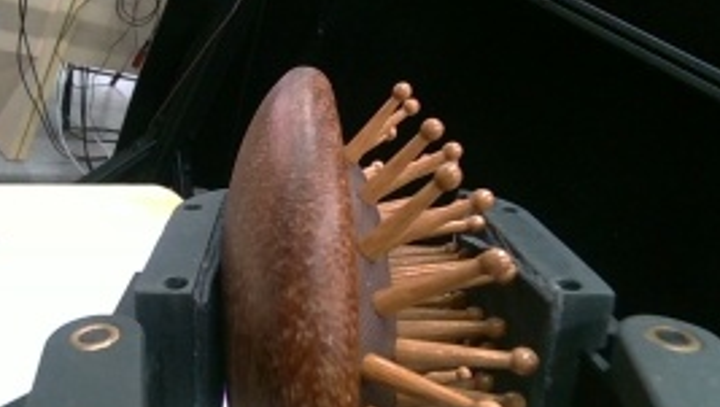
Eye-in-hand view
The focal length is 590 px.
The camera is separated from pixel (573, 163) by 111.7 centimetres.
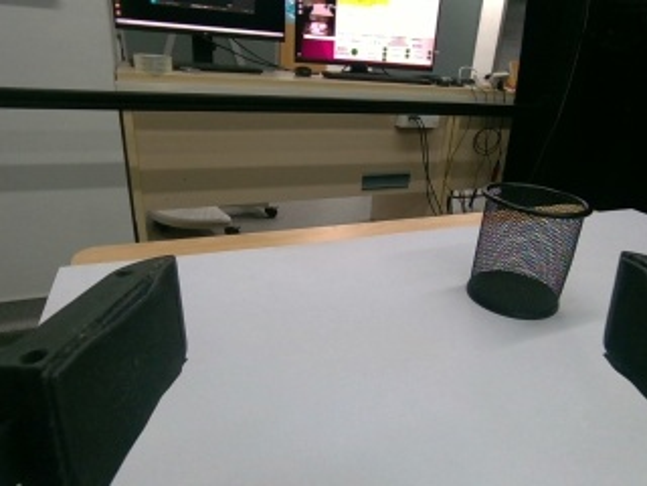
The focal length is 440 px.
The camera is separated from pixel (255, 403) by 26.7 centimetres.
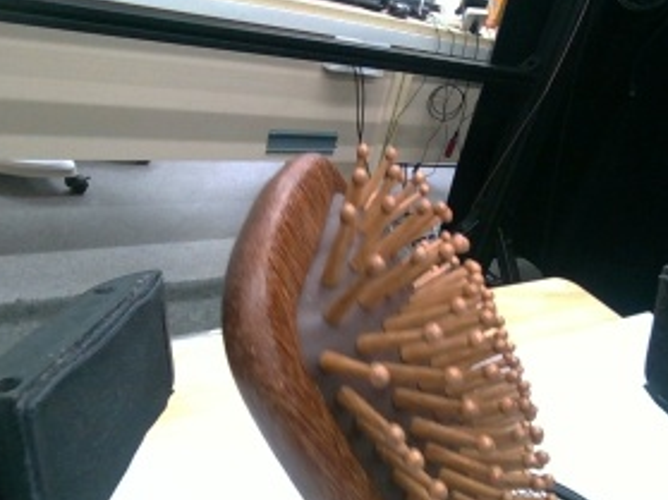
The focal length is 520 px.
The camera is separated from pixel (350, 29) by 130.0 centimetres.
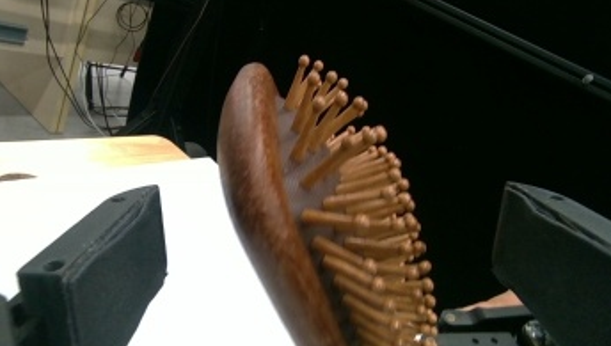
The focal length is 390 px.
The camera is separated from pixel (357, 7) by 118.1 centimetres.
